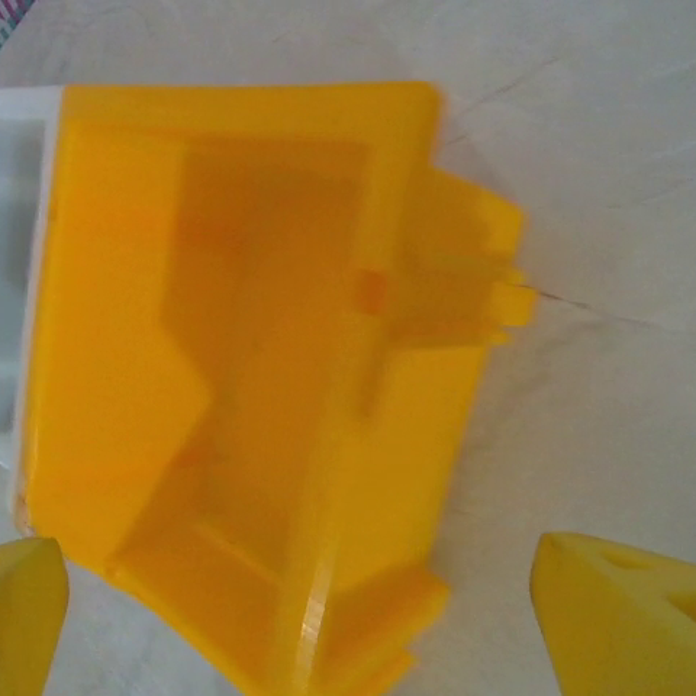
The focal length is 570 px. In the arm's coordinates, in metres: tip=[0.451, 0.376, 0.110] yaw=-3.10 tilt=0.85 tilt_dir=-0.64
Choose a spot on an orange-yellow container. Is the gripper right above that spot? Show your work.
Orange-yellow container: at (276, 296)
Going straight down, the gripper lands at: (504, 481)
Offset right in the image ≈ -0.080 m
Offset up in the image ≈ 0.058 m
Image right, in the arm's axes = (cos(yaw), sin(yaw)) = (cos(-3.10), sin(-3.10)) = (-0.999, -0.042)
Image up, in the arm's axes = (-sin(yaw), cos(yaw)) = (0.042, -0.999)
Move = offset right × image right + offset up × image up = -0.080 × (-0.999, -0.042) + 0.058 × (0.042, -0.999) = (0.082, -0.055) m
Target = tip + move = (0.451, 0.376) + (0.082, -0.055) = (0.533, 0.321) m
Length of the move = √(0.082² + (-0.055)²) = 0.099 m
Lined up (within 0.02 m)? 0.099 ≥ 0.02, so no
